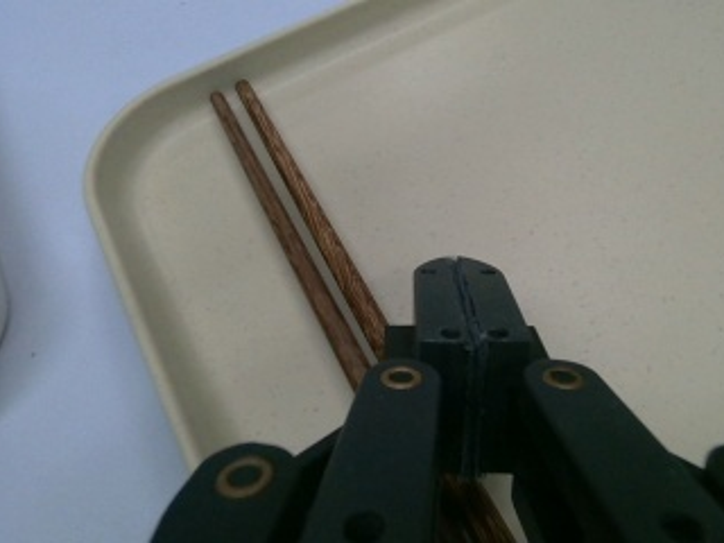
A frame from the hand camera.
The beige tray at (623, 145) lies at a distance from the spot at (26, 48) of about 20.8 centimetres.
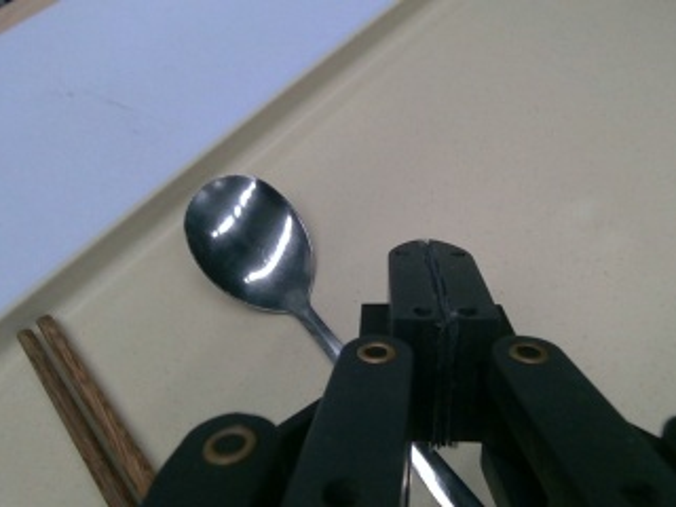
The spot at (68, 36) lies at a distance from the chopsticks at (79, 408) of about 23.5 centimetres.
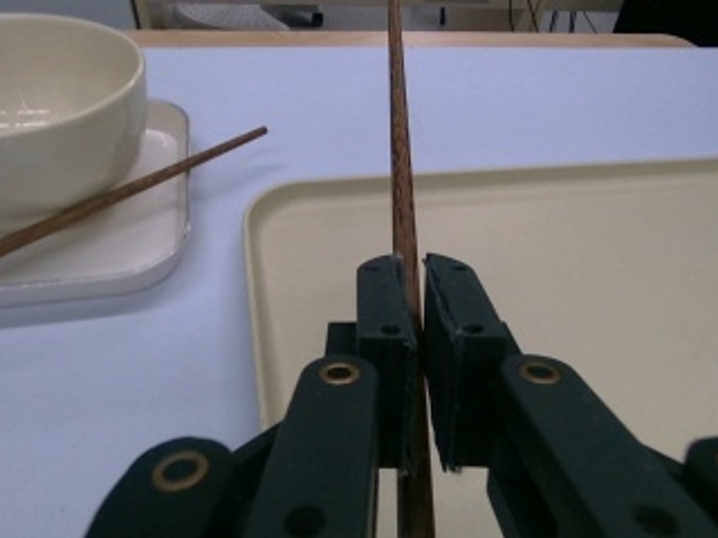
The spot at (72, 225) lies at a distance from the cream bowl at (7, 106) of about 8.2 centimetres.
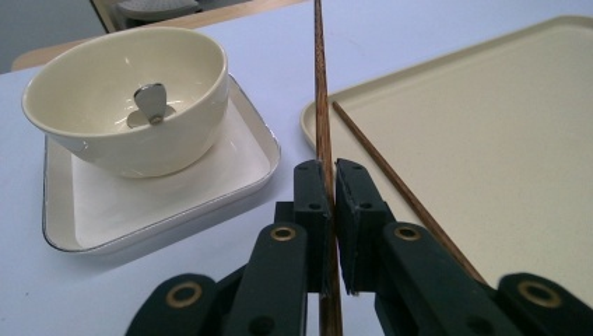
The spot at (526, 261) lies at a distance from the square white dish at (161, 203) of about 22.7 centimetres.
